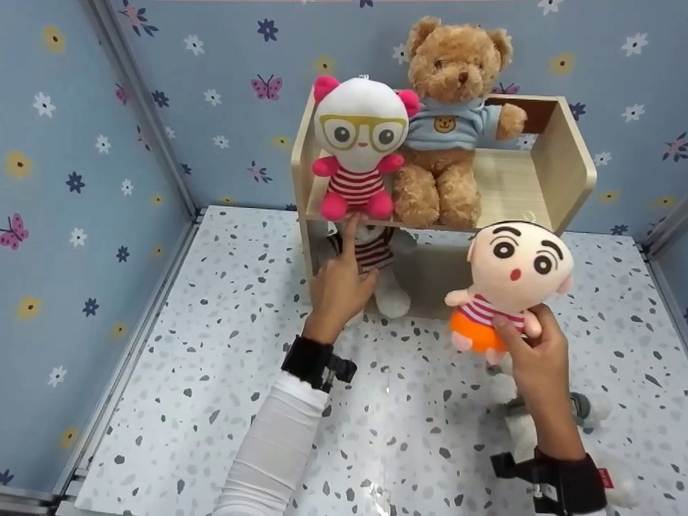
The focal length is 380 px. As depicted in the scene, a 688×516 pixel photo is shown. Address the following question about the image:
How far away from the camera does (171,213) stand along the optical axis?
0.979 meters

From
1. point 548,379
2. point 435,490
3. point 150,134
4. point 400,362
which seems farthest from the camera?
point 150,134

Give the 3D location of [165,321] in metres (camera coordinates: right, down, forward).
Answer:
(-0.389, 0.137, 0.817)

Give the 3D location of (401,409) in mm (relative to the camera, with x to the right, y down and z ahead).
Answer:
(107, 282, 700)

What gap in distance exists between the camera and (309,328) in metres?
0.523

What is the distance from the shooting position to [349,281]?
0.551 meters

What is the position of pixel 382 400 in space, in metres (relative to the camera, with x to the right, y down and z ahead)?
(0.072, 0.269, 0.710)

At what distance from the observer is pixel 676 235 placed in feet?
2.941

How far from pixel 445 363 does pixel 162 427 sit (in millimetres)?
546

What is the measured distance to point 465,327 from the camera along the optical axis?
1.613ft

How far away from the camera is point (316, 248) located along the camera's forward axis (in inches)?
29.68

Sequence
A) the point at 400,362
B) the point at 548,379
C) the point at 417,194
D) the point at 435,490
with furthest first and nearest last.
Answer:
the point at 400,362 > the point at 435,490 > the point at 417,194 > the point at 548,379

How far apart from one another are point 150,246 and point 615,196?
1.094 m

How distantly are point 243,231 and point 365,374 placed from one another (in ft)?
1.583

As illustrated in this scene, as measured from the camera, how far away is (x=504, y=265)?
441mm

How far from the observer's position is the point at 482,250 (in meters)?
0.462

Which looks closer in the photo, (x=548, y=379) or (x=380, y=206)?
(x=548, y=379)

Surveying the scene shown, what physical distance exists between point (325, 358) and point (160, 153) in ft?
2.220

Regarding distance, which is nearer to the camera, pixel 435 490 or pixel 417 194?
pixel 417 194

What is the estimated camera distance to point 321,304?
0.538m

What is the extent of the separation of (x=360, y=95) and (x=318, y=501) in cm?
61.9

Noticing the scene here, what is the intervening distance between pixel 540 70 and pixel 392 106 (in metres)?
0.390
